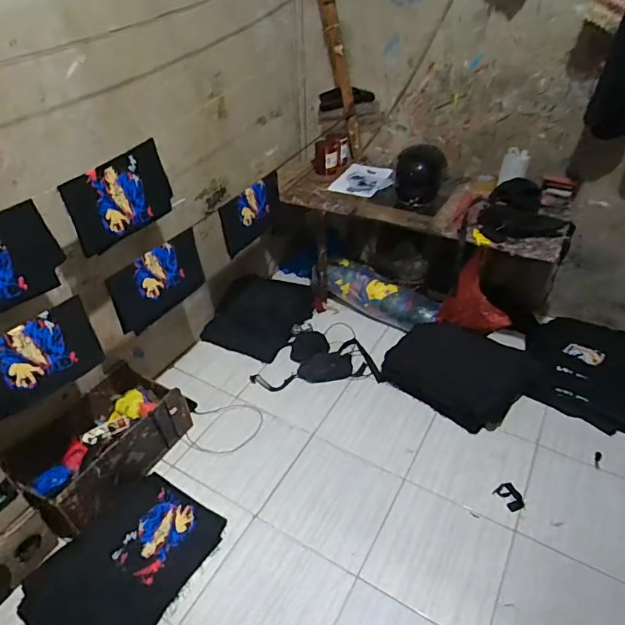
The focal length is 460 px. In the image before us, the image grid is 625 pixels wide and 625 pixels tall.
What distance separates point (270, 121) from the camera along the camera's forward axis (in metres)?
2.581

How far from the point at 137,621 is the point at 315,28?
273.0cm

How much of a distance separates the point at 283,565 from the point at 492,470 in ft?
2.982

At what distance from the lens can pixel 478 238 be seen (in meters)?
1.994

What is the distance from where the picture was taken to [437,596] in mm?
1558

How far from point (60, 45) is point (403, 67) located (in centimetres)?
163.2

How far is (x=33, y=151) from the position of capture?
144.0 centimetres

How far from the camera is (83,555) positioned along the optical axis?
1.658m

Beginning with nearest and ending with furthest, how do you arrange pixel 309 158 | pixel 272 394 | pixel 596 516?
pixel 596 516 → pixel 272 394 → pixel 309 158

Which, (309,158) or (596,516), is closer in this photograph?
(596,516)

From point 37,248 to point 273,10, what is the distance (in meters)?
1.784

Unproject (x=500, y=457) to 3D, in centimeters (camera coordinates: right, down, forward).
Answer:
(78.4, 60.5, 193.9)

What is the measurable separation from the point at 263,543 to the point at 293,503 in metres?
0.208

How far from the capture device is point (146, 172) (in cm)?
162.6

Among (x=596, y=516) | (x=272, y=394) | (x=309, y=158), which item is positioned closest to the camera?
(x=596, y=516)

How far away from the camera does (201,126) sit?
2087 mm

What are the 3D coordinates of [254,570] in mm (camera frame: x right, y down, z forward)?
(-200, 897, 1616)

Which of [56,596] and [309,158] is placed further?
[309,158]

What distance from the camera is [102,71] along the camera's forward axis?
164.5 cm

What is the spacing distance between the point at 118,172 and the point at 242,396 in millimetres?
1195

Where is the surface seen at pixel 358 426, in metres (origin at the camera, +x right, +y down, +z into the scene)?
(0.215, 0.530, 2.160)

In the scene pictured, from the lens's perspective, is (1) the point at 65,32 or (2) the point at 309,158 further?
(2) the point at 309,158

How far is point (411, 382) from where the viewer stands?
89.03 inches
